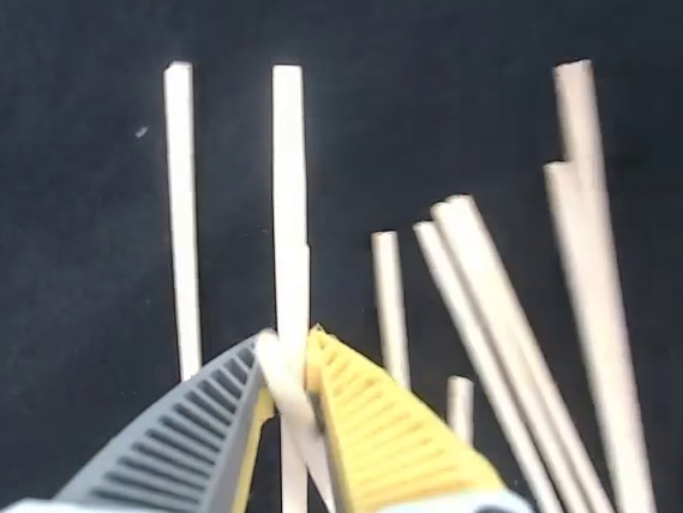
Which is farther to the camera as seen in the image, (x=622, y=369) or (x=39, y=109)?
(x=622, y=369)

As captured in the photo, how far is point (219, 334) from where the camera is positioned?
0.645ft

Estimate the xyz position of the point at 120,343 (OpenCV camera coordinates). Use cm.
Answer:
(-7.9, 3.1, 19.2)

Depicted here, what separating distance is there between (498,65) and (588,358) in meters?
0.119

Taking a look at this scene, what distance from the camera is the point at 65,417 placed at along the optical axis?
0.198 meters

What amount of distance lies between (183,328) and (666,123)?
186 millimetres

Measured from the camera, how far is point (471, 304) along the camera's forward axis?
0.678 ft

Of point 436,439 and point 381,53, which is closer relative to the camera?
point 436,439

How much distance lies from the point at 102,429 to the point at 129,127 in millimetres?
112

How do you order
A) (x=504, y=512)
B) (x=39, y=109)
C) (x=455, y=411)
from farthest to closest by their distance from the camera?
(x=455, y=411), (x=39, y=109), (x=504, y=512)

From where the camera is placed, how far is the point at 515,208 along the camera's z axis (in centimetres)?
19.9

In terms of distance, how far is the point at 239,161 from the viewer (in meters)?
0.179

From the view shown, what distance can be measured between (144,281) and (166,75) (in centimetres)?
6.9

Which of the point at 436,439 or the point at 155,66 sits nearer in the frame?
the point at 436,439

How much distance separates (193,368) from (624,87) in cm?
18.0

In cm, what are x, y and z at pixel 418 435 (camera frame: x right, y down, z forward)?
(1.4, 3.2, 9.8)

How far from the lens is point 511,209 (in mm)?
199

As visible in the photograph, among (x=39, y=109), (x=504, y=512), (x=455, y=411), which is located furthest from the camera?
(x=455, y=411)

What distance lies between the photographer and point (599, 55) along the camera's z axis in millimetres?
188

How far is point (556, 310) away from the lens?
213 mm

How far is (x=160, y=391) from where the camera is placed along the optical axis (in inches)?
7.86

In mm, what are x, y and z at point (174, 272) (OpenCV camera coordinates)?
(-58, 5, 187)

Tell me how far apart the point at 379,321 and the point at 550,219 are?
72 mm
